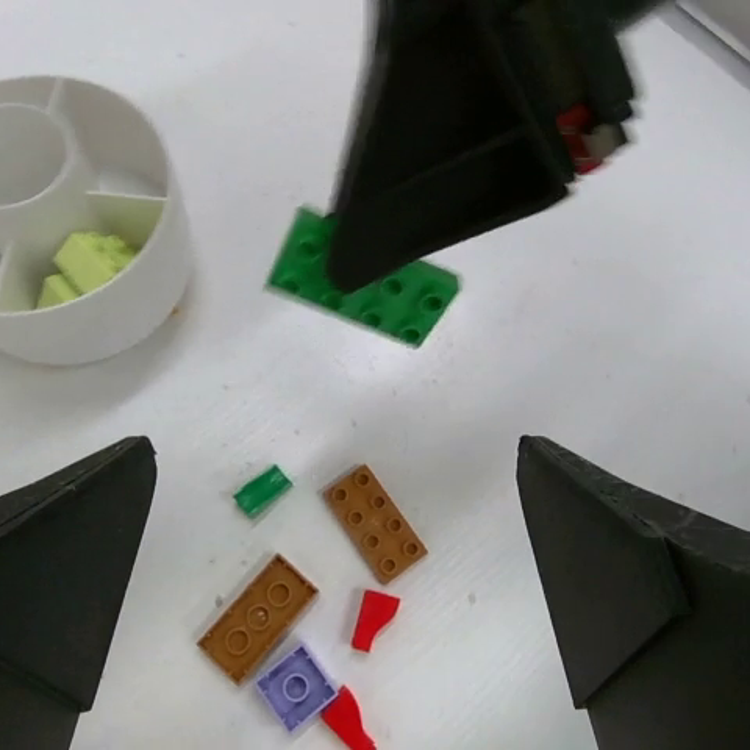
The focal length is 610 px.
how far do I still have to push forward to be even with the red lego at pixel (378, 608)
Measure in centimeters. Tell me briefly. Answer: 3.2 centimeters.
How far are the gripper fingertips from the dark green lego at pixel (272, 483) in centimeters? Tell me briefly. Answer: Roughly 21.3 centimeters.
In this picture, the purple lego at pixel (296, 688) is left of the gripper or right? Tell me briefly. Answer: Hmm, left.
To get my fingers lined up with the red lego at pixel (378, 608), which way and how far do I move sideways in centimeters? Answer in a sentence. Answer: It comes to 1.9 centimeters to the right.
